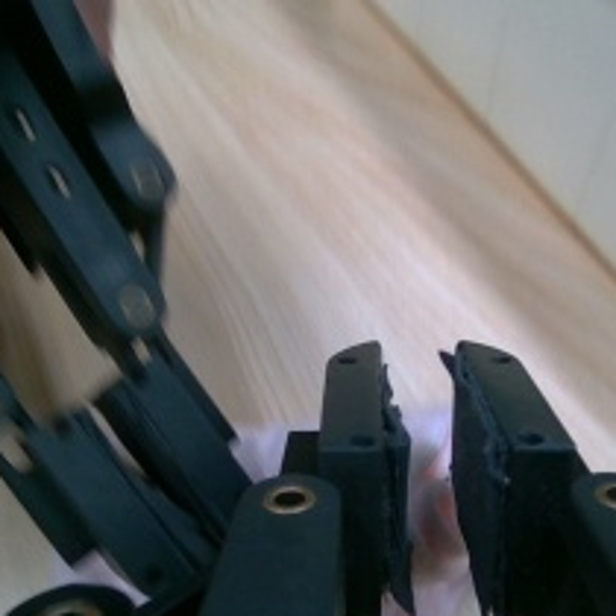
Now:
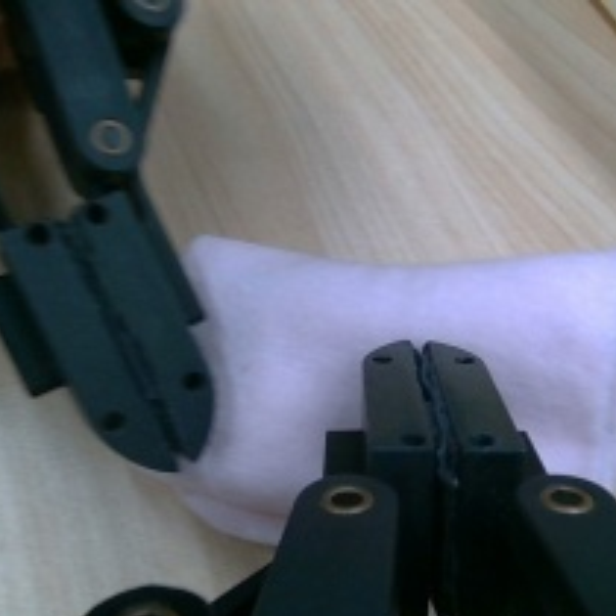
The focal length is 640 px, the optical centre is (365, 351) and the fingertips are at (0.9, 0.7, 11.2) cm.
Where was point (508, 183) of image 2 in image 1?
[434, 342]
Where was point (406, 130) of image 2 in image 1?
[337, 299]
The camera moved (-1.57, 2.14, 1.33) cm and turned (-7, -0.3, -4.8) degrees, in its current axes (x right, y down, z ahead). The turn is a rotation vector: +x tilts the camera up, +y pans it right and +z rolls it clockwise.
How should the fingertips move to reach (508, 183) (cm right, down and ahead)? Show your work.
Match in image 1: (434, 342)
Lens distortion: small
With the camera's turn undone = (434, 342) rotated by (7, 0.3, 4.8) degrees = (442, 269)
Disparity in y = 269 − 183 = 86 px
Pixels from centre = 269 − 351 = -82 px
Depth = (focal length × move down − pixels from centre × move ahead) ÷ disparity = (640 × 2.14 − (-82) × 1.33) ÷ 86 = (1369.6 − (-109.06)) ÷ 86 = 1478.66 ÷ 86 = 17.2 cm
Right of the camera = (x − centre x) × depth ÷ focal length = (508 − 365) × 17.2 ÷ 640 = 3.8 cm
Down from the camera = (y − centre y) × depth ÷ focal length = (183 − 351) × 17.2 ÷ 640 = -4.5 cm
From the fingertips = (right, down, depth) − fingertips = (3.8, -4.5, 17.2) − (0.9, 0.7, 11.2) = (2.9, -5.2, 6.0) cm
Is that point where the fingertips would close? no
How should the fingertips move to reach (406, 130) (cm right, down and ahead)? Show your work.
Match in image 1: (337, 299)
Lens distortion: small
With the camera's turn undone = (337, 299) rotated by (7, 0.3, 4.8) degrees = (348, 217)
Disparity in y = 217 − 130 = 87 px
Pixels from centre = 217 − 351 = -134 px
Depth = (focal length × move down − pixels from centre × move ahead) ÷ disparity = (640 × 2.14 − (-134) × 1.33) ÷ 87 = (1369.6 − (-178.22)) ÷ 87 = 1547.82 ÷ 87 = 17.8 cm
Right of the camera = (x − centre x) × depth ÷ focal length = (406 − 365) × 17.8 ÷ 640 = 1.1 cm
Down from the camera = (y − centre y) × depth ÷ focal length = (130 − 351) × 17.8 ÷ 640 = -6.1 cm
From the fingertips = (right, down, depth) − fingertips = (1.1, -6.1, 17.8) − (0.9, 0.7, 11.2) = (0.2, -6.8, 6.6) cm
Is that point where the fingertips would close? no
